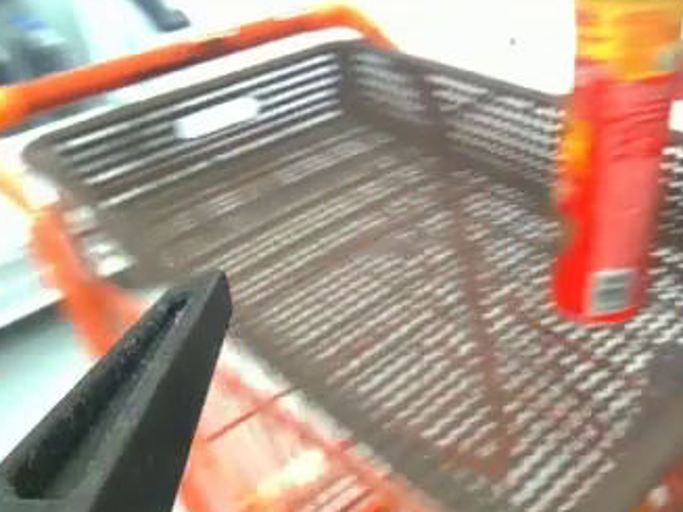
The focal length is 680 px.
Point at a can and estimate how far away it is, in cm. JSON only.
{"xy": [629, 15], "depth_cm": 32.3}
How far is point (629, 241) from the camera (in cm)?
40.6
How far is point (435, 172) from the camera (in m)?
0.624
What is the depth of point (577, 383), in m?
0.416
